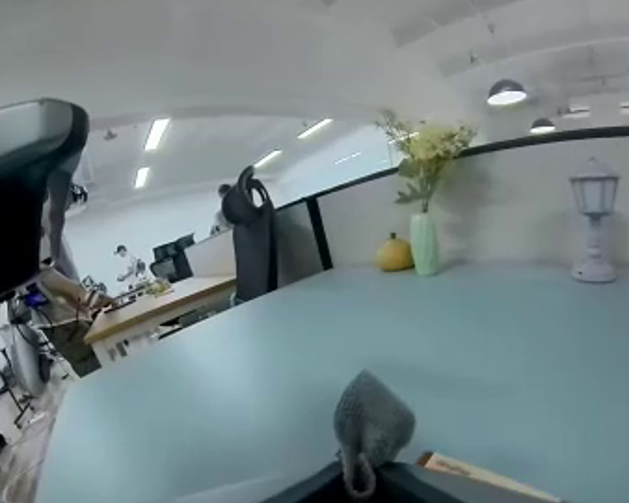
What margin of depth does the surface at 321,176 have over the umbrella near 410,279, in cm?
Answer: I don't see the umbrella anywhere in the frame.
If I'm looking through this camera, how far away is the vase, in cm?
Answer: The vase sits about 52.7 cm away.
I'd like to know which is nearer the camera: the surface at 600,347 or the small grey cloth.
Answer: The closer one is the small grey cloth.
